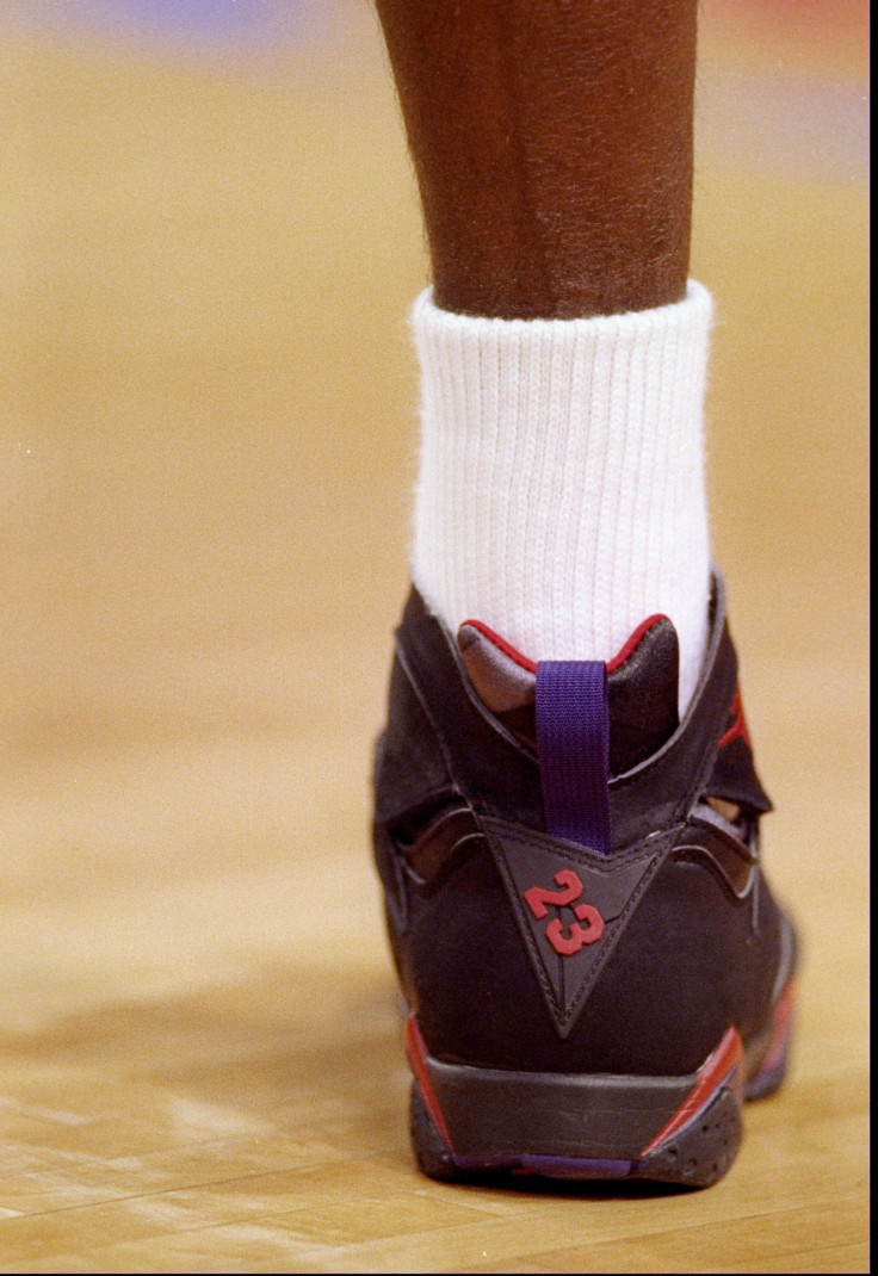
Width-wise, the white crew sock seen at (566, 477) comes in at 90 mm.
Edge to edge, the black sneaker seen at (580, 904) spans 98 mm.
The length of the triangular heel panel seen at (569, 909) is about 49 mm.
